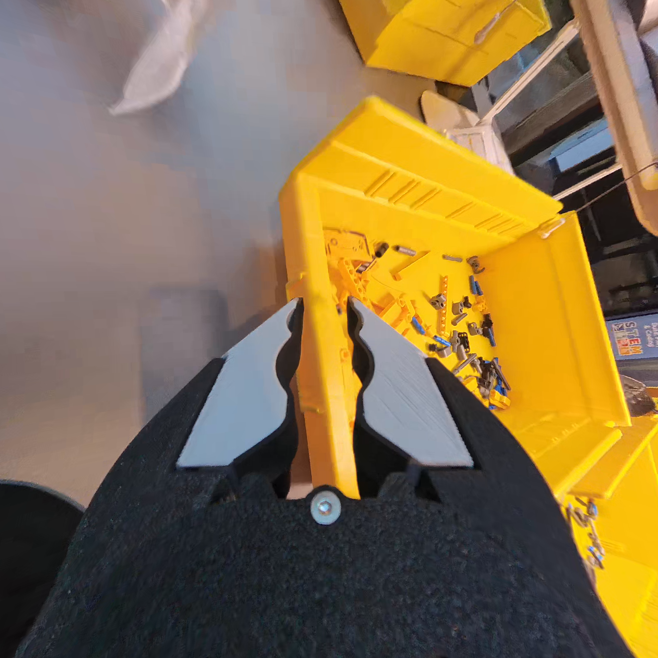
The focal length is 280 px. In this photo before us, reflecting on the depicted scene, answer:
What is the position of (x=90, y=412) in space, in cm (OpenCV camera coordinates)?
(-11.6, 4.0, 13.4)

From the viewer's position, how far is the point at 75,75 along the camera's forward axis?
0.506 ft

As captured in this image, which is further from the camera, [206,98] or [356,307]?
[206,98]

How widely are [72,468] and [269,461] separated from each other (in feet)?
0.405

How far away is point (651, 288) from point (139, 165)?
16.506 feet

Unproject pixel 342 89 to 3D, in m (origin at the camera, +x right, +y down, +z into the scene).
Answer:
(0.013, -0.238, 0.275)

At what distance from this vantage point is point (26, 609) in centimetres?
10.1

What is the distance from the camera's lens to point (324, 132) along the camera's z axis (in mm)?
252

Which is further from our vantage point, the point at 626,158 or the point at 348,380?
the point at 626,158

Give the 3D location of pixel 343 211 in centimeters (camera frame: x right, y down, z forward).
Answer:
(1.1, -8.5, 19.9)

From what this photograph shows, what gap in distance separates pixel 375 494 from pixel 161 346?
5.94 inches

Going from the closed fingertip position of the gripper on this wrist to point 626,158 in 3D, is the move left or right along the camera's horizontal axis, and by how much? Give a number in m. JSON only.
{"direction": "right", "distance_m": 0.265}

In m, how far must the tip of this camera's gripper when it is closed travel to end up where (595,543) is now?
0.532

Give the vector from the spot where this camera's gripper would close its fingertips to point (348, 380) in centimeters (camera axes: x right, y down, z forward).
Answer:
(1.1, 4.3, 0.1)

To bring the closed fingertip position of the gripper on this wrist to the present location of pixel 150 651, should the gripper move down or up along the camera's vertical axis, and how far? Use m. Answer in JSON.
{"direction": "down", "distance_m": 0.057}

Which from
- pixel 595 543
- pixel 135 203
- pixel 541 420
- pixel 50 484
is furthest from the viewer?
pixel 595 543

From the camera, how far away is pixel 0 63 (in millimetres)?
138

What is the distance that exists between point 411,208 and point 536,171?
3.368m

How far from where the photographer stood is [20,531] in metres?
0.106

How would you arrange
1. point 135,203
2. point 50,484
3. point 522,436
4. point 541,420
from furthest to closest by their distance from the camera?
point 541,420, point 522,436, point 135,203, point 50,484

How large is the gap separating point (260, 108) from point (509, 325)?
1.099 feet

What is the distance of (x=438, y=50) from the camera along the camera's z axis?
0.320 meters

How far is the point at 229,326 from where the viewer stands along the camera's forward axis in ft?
0.582

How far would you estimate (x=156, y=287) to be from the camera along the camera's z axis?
0.522ft

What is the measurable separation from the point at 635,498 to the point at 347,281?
0.501 m

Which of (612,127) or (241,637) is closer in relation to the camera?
(241,637)

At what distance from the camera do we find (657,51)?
21.4 cm
